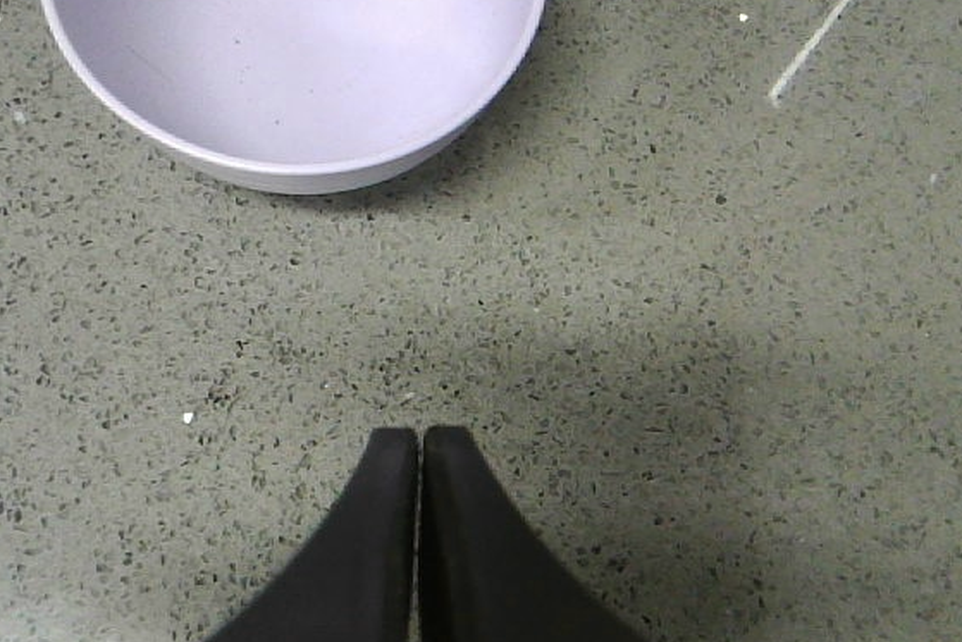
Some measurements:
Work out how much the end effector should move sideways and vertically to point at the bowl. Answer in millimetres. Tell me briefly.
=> Needs 36mm left and 43mm up to point at the bowl.
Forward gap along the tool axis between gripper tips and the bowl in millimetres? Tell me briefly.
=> 181mm in the pointing direction.
